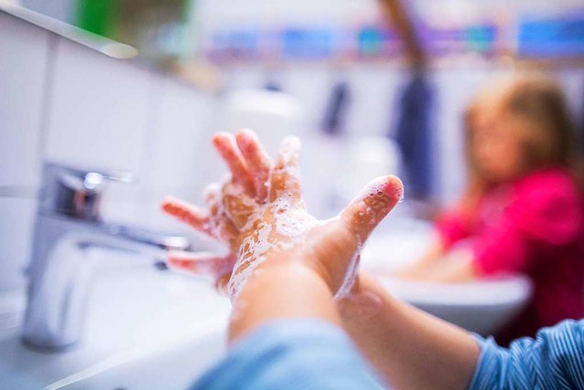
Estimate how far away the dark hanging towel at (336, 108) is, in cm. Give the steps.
Edges: (343, 81), (329, 134)
True size: about 22.0 cm
Size in the image = sqrt((343 - 329)^2 + (134 - 81)^2) = 55 px
Focal length: about 460 px
Distance from the camera = focal length * true size / size in the image = 460 * 22.0 / 55 = 184.0 cm
